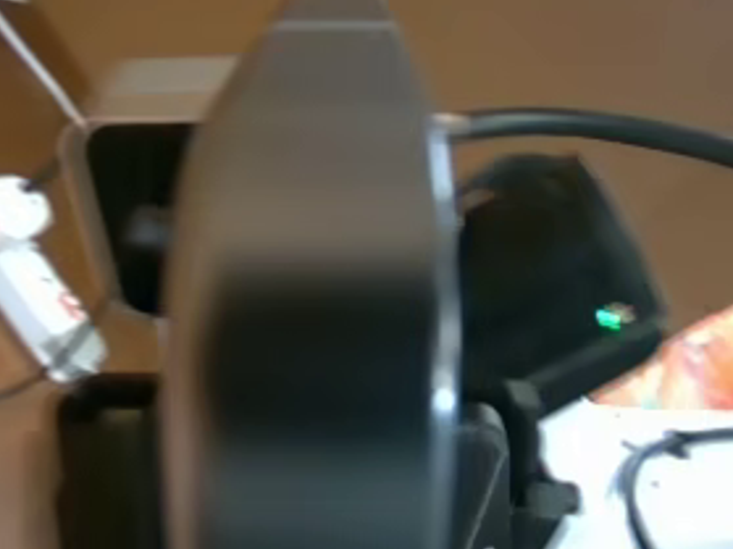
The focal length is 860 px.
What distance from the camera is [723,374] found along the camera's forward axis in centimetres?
216.9

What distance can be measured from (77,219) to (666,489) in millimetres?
600

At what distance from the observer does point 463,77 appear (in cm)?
90.9

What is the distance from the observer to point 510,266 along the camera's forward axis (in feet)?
0.76

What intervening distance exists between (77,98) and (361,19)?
0.90 meters

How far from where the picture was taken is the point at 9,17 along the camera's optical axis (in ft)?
2.87

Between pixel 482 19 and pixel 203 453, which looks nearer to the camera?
pixel 203 453

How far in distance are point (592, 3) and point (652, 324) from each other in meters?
0.71

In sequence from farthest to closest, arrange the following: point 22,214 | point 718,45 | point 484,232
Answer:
point 718,45 > point 22,214 > point 484,232

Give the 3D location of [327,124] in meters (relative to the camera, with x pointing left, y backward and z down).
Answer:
(0.003, -0.060, -0.010)

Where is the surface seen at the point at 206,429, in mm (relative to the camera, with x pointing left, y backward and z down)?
(10, -50, 9)

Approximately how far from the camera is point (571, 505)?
0.28 metres

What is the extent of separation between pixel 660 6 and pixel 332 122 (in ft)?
2.94

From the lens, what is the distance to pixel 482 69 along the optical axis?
0.91 metres

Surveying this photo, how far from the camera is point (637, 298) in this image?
0.759ft

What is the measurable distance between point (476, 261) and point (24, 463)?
0.40 m

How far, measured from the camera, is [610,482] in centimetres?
30.0

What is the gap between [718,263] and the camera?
94.0 centimetres

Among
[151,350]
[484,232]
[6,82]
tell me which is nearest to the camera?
[484,232]

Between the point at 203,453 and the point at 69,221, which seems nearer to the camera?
the point at 203,453

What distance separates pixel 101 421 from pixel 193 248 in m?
0.11

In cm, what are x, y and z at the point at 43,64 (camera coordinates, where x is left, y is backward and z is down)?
(33.5, -87.7, -21.7)

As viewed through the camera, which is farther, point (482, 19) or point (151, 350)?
point (482, 19)
